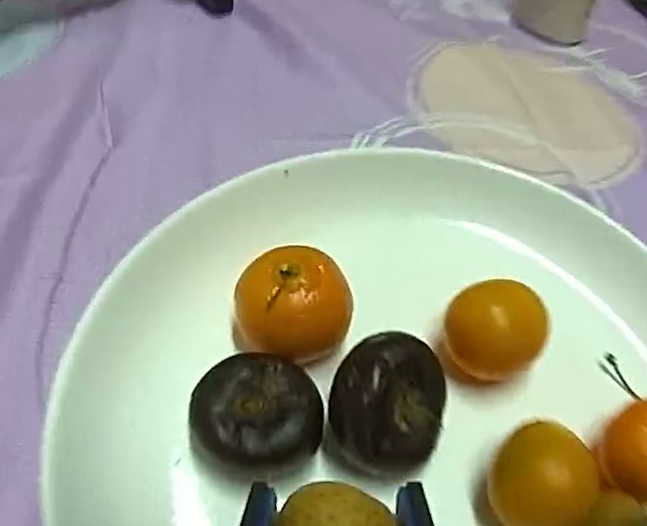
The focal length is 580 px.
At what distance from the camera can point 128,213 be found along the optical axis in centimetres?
25.3

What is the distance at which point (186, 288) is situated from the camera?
0.666 ft

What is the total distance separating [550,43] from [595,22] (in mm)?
100

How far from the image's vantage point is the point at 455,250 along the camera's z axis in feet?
0.795

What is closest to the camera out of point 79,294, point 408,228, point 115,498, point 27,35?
point 115,498

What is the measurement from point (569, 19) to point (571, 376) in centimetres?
33.6

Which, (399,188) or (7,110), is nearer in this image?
(399,188)

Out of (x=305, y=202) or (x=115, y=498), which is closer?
(x=115, y=498)

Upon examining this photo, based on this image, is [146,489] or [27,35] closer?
[146,489]

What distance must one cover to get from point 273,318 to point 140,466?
0.208 ft

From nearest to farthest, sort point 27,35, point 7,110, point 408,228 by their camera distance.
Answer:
point 408,228, point 7,110, point 27,35

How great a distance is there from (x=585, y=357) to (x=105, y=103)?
287 millimetres

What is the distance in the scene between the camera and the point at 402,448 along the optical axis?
0.167 meters

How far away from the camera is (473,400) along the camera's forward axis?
0.202 meters

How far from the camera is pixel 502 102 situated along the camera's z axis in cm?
34.8

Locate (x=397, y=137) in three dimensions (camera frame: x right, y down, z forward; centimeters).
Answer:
(4.0, -7.0, 31.2)

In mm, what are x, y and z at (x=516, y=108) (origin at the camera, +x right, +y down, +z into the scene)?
(121, -101, 345)

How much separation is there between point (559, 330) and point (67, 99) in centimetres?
30.2

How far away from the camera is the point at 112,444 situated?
0.536 ft

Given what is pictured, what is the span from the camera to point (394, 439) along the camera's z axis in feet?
0.545

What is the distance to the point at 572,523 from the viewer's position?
0.153 meters

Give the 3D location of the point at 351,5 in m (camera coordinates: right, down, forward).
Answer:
(0.021, -0.208, 0.430)

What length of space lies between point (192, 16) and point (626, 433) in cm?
39.5
